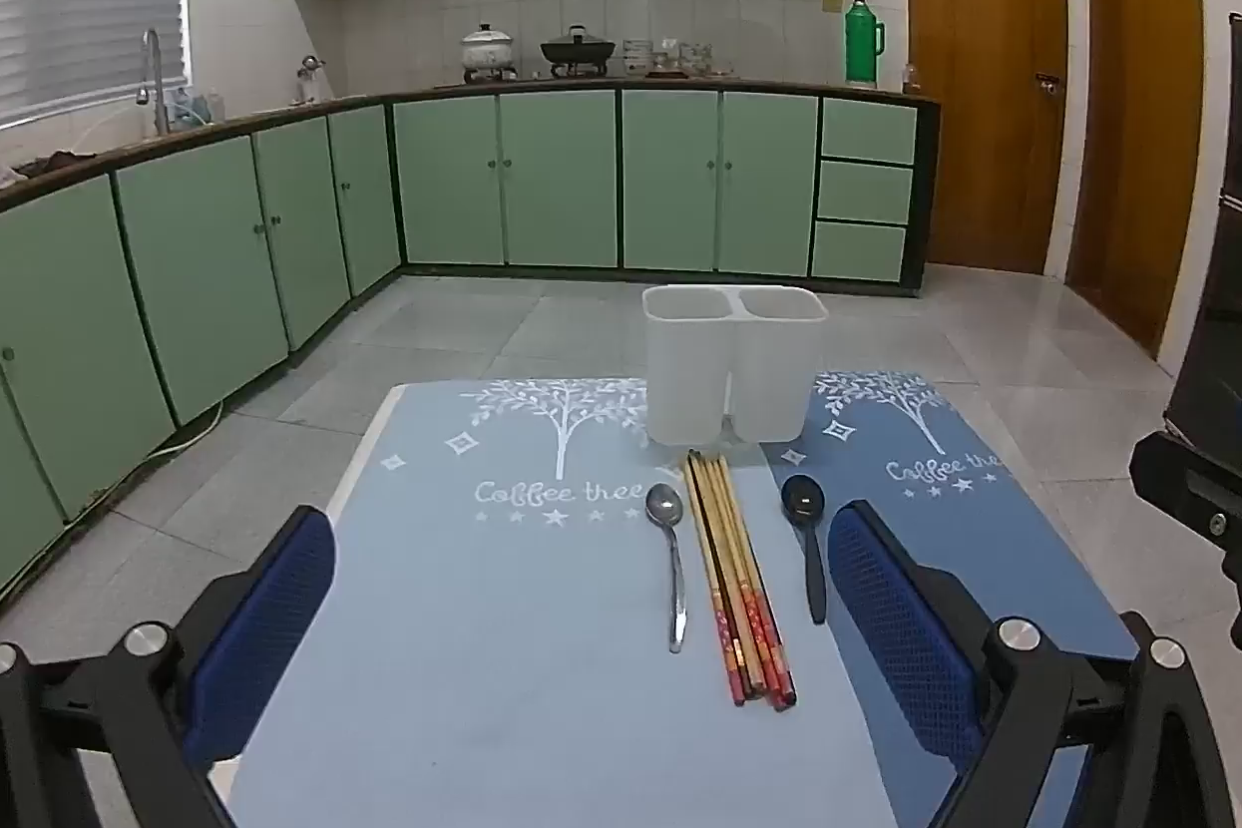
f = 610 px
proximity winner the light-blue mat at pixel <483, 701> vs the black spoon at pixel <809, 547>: the light-blue mat
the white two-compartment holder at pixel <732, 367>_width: 15.0 centimeters
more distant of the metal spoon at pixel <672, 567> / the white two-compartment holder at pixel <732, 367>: the white two-compartment holder
